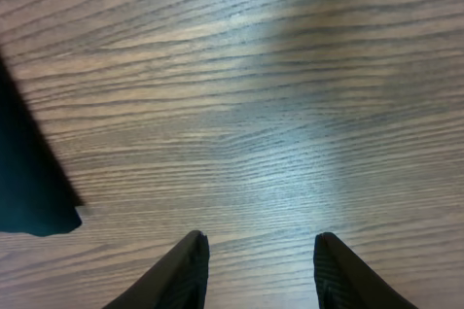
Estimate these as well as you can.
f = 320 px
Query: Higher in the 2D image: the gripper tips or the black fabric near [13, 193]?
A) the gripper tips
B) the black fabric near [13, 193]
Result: B
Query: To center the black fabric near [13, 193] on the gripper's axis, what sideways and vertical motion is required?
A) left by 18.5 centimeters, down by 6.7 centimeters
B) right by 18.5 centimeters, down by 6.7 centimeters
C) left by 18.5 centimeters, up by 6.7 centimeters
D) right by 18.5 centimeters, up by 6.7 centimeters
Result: A
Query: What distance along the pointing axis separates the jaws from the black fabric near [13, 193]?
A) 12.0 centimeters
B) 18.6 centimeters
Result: A
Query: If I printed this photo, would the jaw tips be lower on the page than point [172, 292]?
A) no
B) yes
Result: A
